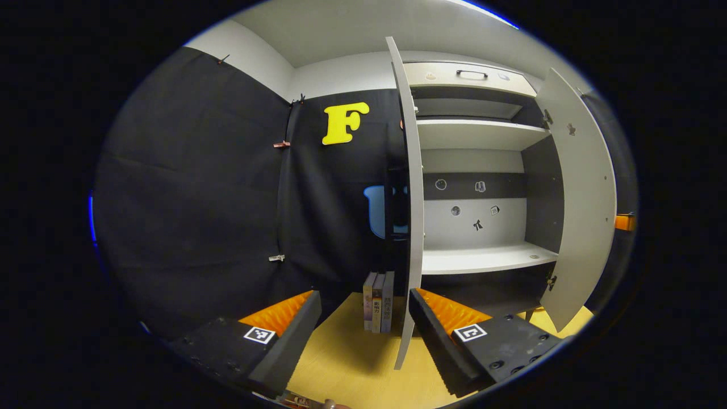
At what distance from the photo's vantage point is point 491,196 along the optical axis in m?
0.59

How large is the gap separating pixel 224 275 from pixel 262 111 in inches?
35.57

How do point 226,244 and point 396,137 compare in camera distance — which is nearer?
point 226,244

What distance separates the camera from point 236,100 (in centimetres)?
53.6

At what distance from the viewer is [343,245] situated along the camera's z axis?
0.94 metres

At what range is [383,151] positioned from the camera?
95.1 centimetres

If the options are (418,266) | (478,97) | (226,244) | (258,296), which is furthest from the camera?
(258,296)

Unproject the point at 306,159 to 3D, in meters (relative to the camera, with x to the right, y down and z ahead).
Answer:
(-0.306, -0.295, 0.936)

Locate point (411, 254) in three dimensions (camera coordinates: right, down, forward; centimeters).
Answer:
(5.9, 6.5, 20.5)

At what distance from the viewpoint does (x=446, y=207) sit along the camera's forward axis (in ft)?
2.17

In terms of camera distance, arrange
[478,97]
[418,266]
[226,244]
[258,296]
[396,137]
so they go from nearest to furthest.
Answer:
[418,266]
[478,97]
[226,244]
[258,296]
[396,137]

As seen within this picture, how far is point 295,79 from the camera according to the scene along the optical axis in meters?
1.30

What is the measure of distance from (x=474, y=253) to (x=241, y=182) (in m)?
0.97

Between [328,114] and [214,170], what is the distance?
2.444 feet

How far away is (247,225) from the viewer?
69.5cm

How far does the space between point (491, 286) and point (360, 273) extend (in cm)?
69.7

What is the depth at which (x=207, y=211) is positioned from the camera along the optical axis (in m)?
0.49

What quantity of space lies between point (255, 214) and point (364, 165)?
2.054 feet

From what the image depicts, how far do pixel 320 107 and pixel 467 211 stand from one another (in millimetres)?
1054

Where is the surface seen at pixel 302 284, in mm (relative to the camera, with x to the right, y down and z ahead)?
(-351, 523, 938)

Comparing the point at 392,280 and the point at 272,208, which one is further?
the point at 272,208

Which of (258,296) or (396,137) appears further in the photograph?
(396,137)

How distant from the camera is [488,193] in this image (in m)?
0.60
